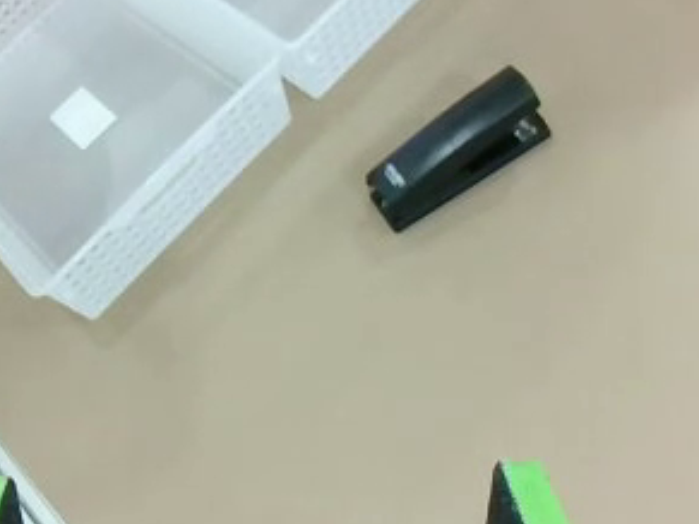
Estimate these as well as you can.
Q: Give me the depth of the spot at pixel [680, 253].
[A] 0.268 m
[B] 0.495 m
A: B
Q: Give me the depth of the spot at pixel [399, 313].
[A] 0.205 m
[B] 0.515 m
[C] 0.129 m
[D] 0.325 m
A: B
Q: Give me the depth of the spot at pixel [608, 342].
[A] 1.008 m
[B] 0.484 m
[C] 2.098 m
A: B
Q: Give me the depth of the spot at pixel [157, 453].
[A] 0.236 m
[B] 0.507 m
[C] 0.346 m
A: B
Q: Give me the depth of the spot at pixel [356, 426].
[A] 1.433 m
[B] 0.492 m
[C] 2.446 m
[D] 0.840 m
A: B
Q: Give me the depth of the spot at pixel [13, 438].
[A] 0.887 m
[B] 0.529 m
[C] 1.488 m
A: B
